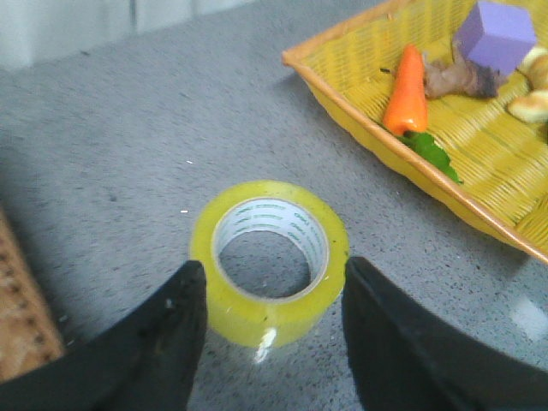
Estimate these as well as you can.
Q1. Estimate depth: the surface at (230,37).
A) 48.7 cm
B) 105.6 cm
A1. A

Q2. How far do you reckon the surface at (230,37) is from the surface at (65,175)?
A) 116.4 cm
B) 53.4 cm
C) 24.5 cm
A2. C

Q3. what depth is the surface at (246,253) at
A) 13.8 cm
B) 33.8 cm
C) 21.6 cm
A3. B

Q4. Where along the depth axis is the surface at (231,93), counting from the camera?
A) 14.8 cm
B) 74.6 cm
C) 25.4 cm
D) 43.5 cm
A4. D

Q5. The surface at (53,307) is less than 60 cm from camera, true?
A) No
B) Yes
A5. B

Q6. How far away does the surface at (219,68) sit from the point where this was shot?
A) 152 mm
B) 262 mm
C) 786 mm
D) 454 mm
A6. D

